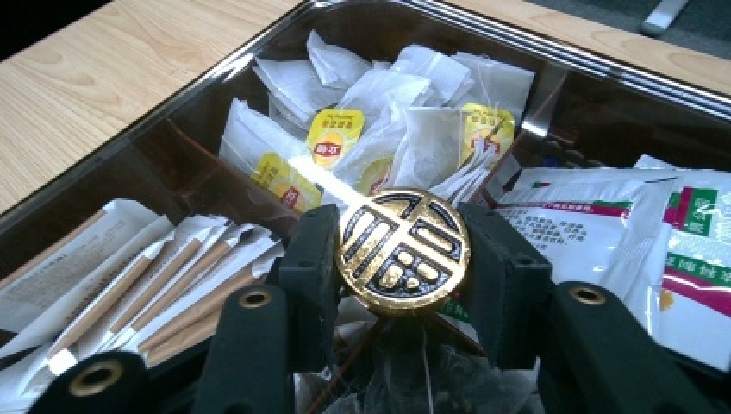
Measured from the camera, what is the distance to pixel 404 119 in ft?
0.497

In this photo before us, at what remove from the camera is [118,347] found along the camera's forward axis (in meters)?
0.129

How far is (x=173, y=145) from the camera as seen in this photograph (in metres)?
0.165

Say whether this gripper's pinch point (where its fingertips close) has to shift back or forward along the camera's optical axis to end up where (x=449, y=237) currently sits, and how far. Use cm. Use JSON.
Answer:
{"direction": "back", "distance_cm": 2.6}

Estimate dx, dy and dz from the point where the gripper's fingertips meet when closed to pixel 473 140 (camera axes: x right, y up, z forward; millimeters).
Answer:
(35, 34, 41)

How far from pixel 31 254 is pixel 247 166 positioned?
0.275 feet

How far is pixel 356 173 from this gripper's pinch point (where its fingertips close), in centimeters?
3.7

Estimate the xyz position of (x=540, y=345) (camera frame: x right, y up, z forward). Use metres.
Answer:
(0.034, -0.027, 0.071)

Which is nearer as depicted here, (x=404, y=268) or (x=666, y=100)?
(x=404, y=268)

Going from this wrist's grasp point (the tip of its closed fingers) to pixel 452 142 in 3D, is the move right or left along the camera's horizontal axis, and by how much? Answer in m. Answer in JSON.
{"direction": "right", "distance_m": 0.028}

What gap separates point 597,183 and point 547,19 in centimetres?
18.1

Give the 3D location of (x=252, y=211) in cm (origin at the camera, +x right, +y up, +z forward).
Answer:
(-4.5, -0.2, 15.1)

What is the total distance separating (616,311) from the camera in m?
0.062

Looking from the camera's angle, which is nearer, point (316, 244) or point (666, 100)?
point (316, 244)

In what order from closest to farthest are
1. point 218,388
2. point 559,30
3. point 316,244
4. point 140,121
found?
point 218,388
point 316,244
point 140,121
point 559,30

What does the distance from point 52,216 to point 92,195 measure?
14 millimetres

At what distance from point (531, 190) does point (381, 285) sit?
0.117 m

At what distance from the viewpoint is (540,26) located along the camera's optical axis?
0.266m

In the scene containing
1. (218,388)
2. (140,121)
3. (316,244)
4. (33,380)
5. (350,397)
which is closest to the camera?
(218,388)

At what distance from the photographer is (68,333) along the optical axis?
5.18 inches

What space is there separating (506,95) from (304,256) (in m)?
0.141

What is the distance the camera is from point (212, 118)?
0.560 feet

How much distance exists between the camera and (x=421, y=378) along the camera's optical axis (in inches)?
3.94

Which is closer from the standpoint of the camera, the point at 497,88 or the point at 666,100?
the point at 666,100

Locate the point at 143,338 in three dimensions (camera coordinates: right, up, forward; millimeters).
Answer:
(-75, -45, 127)

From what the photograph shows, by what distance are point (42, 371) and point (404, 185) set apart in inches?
5.65

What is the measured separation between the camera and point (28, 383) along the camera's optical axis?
125mm
